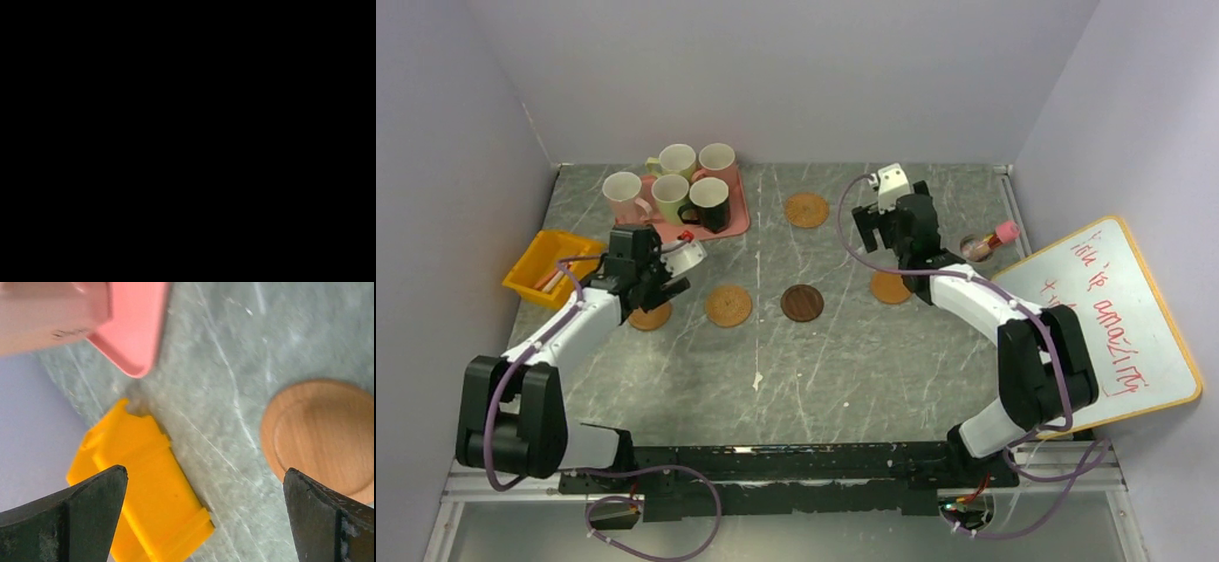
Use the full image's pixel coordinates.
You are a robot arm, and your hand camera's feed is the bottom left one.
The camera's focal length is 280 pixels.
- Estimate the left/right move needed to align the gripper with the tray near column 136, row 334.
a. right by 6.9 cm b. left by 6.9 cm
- b
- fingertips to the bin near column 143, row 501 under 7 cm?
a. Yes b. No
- b
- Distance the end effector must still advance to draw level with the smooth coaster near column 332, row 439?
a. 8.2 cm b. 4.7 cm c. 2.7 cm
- c
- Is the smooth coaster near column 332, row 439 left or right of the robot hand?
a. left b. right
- b
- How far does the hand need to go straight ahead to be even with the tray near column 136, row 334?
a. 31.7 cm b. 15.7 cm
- b
